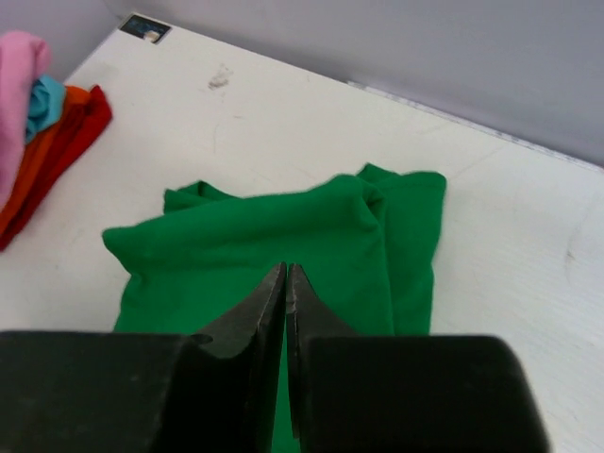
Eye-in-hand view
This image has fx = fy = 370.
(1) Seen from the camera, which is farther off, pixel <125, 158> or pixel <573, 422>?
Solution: pixel <125, 158>
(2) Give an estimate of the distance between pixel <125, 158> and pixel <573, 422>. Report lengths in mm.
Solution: Roughly 460 mm.
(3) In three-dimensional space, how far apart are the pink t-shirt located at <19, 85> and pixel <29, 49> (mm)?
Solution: ~43 mm
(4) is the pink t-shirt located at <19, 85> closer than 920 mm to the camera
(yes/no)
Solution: Yes.
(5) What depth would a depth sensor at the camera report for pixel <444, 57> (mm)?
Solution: Pixel <444, 57> sits about 273 mm away.
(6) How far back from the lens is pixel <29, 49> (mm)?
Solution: Depth: 402 mm.
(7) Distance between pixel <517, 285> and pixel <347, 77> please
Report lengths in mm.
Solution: Just about 253 mm.
